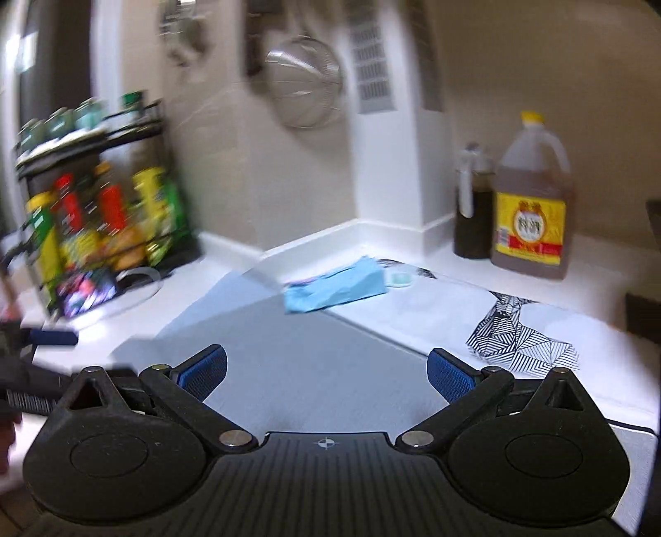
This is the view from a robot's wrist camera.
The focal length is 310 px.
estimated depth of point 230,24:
35 centimetres
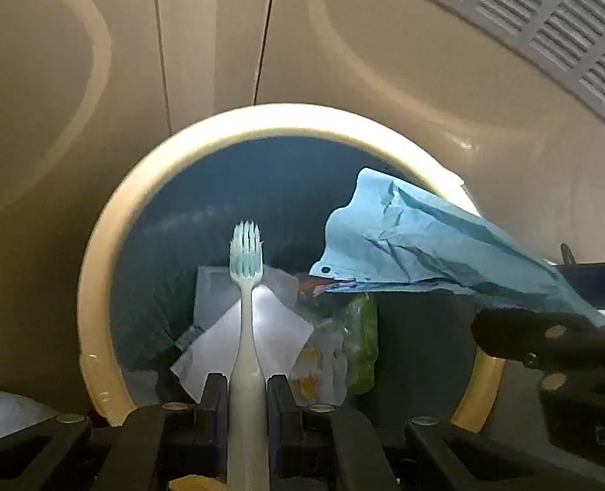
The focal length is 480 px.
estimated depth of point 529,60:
26 centimetres
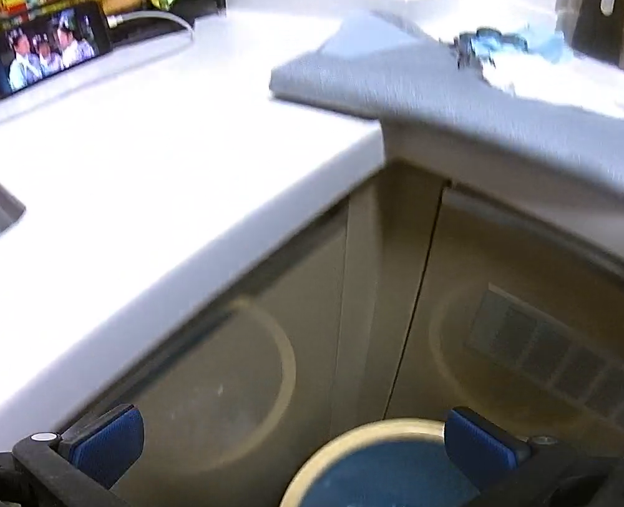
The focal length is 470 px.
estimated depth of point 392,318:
50 centimetres
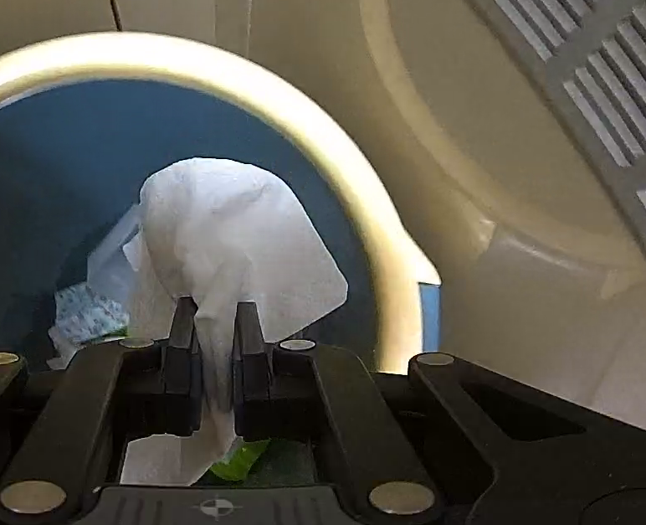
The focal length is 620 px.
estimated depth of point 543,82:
18 centimetres
